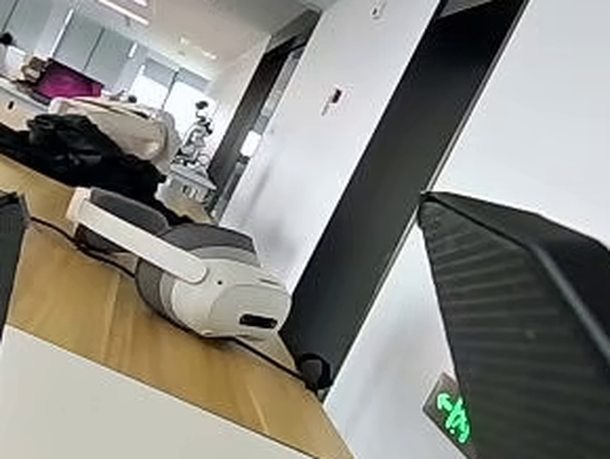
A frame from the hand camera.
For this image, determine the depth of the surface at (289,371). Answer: 67.6 cm
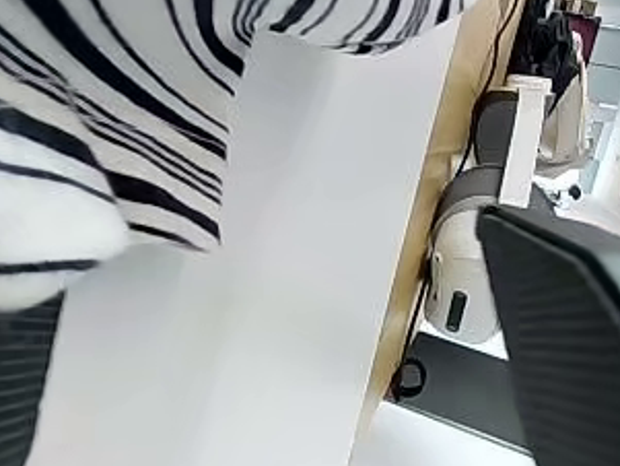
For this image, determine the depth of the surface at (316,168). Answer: 20.3 cm
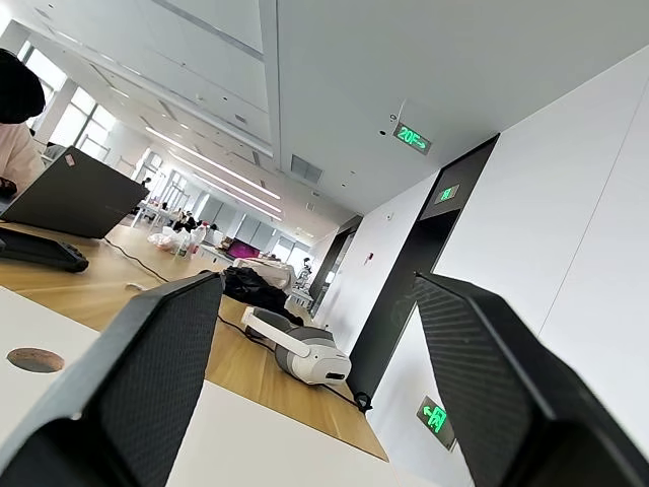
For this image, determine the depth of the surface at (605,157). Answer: 129.1 cm
